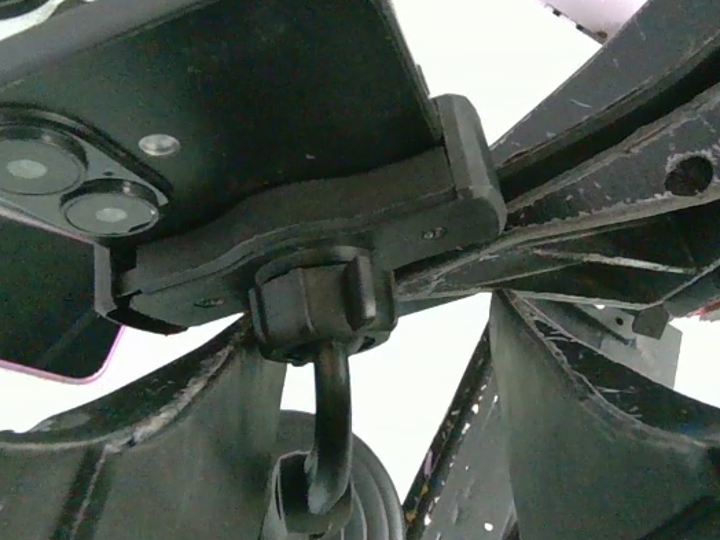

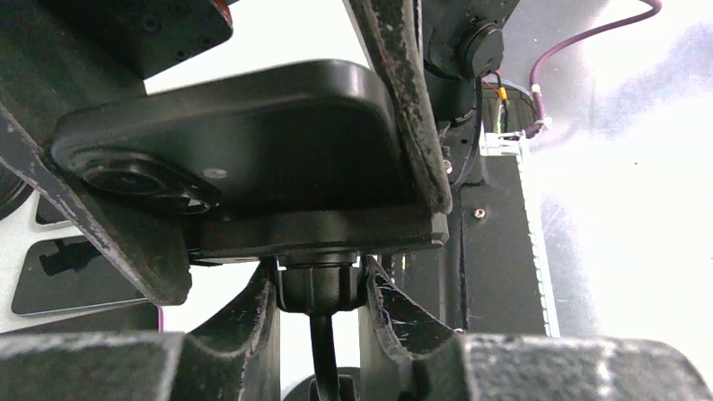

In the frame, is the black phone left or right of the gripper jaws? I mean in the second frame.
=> left
